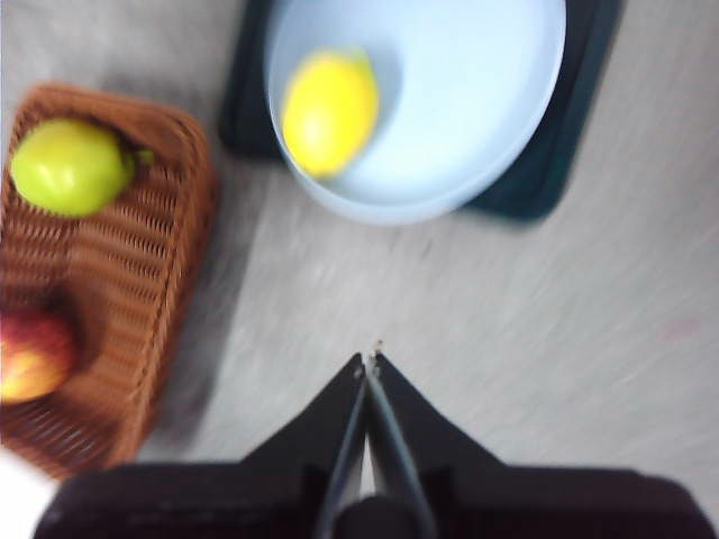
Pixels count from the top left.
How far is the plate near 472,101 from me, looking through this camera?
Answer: approximately 325 millimeters
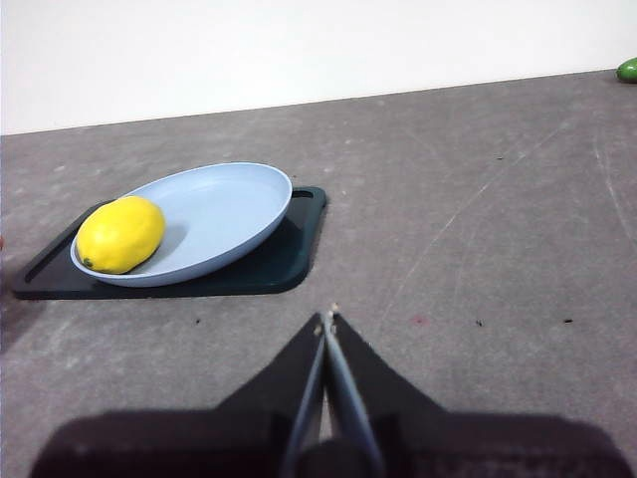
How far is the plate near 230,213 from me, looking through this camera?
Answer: approximately 435 millimeters
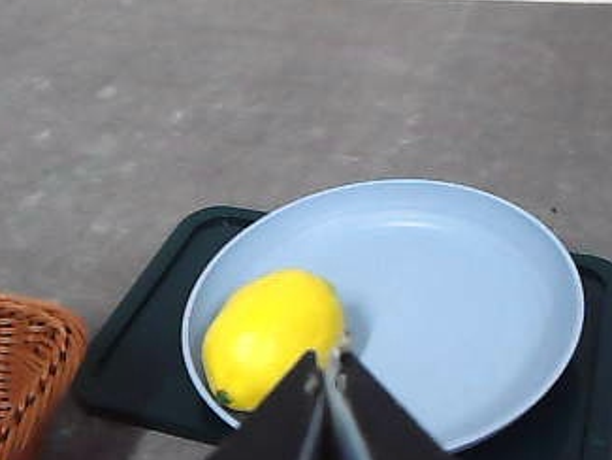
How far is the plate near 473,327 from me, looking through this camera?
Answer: approximately 428 millimeters
